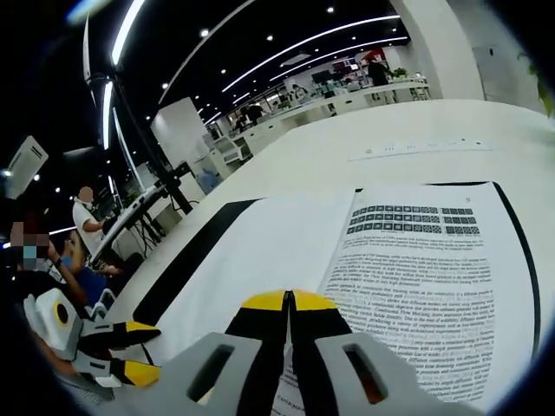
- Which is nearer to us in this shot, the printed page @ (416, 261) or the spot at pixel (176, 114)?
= printed page @ (416, 261)
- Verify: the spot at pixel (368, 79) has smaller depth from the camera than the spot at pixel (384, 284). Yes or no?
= no
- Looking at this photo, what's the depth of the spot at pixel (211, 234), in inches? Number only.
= 12.2
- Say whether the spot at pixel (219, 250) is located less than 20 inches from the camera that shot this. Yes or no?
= yes
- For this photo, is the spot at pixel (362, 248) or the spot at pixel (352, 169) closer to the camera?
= spot at pixel (362, 248)
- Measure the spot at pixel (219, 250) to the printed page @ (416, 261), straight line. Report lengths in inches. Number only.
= 9.5
